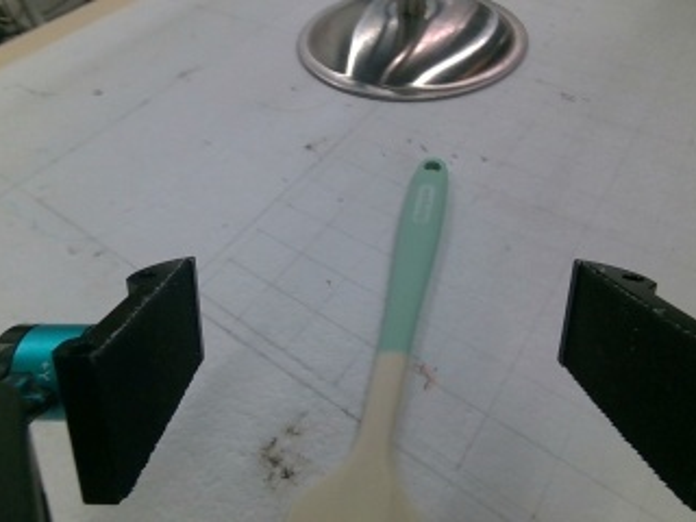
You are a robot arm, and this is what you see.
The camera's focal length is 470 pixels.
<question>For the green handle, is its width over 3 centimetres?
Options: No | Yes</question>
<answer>No</answer>
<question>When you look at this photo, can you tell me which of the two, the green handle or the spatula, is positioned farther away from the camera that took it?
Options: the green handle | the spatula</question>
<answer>the green handle</answer>
